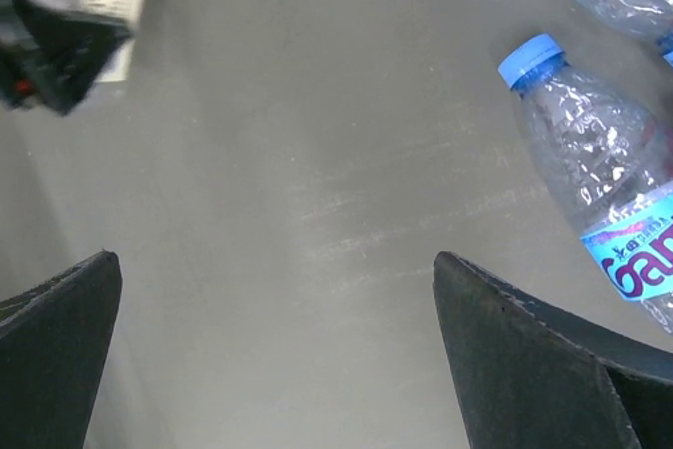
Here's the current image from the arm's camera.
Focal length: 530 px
(1) How far to the side of the end effector does the blue cap seen at x=544, y=47 lie? Report lengths in millimeters. Answer in JSON. Positive means right.
Solution: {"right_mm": 138}
(2) Estimate how much forward motion is left before the fingertips draw even with the blue cap seen at x=544, y=47. Report lengths in millimeters. Answer in JSON.
Solution: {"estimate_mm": 153}
